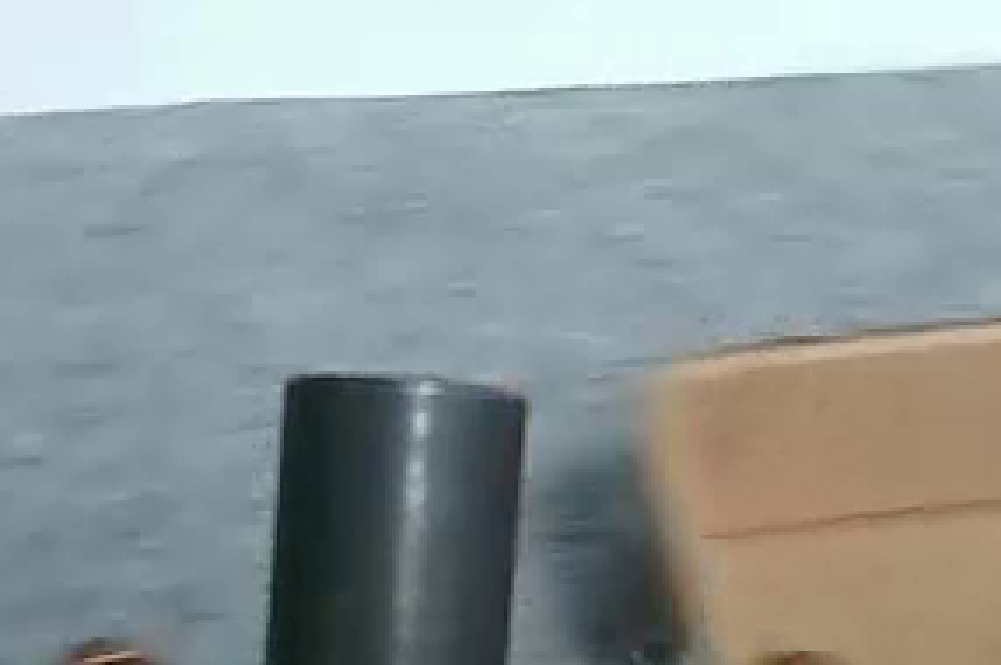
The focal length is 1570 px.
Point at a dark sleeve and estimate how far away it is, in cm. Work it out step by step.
Position in the image: (390, 607)
Endpoints: (270, 616), (507, 632)
Size in the image = sqrt((507 - 270)^2 + (632 - 616)^2) = 238 px
True size ≈ 1.9 cm
Distance = focal length * true size / size in the image = 1570 * 1.9 / 238 = 12.5 cm
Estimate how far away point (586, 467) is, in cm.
31.6
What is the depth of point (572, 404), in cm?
33.2
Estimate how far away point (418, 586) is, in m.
0.12
